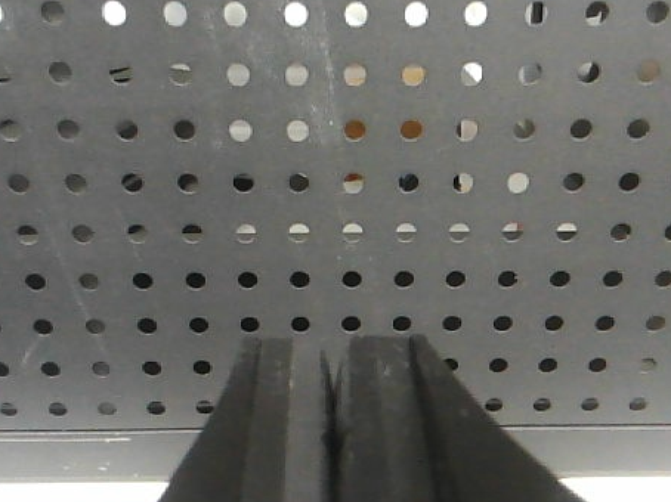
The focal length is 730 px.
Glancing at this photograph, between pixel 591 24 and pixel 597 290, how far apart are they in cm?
7.9

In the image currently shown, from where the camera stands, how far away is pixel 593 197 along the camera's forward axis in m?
0.21

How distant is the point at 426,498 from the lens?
8.0 centimetres

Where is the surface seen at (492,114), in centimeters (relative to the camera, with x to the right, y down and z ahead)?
(4.2, -3.7, 19.5)

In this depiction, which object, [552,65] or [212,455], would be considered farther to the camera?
[552,65]

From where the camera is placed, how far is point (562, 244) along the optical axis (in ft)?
0.70

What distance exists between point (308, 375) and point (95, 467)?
0.18 metres

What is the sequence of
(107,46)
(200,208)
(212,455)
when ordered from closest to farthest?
(212,455)
(107,46)
(200,208)

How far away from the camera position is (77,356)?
230 millimetres

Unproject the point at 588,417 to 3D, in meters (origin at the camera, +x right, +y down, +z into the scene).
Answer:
(0.082, 0.054, 0.244)

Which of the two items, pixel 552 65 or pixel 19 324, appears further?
pixel 19 324

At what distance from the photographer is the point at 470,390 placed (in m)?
0.24

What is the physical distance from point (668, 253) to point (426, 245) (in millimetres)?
71

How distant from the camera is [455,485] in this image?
75mm

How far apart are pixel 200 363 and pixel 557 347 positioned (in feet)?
0.37

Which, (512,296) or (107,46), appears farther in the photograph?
(512,296)

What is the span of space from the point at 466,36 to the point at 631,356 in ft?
0.38

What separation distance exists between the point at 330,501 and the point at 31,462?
0.665 ft

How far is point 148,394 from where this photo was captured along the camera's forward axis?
23.7 centimetres

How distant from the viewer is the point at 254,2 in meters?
0.18

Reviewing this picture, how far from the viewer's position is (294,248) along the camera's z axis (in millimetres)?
213

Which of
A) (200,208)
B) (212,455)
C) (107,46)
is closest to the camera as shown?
(212,455)

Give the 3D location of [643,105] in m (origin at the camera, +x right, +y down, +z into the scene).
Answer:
(0.083, -0.039, 0.195)
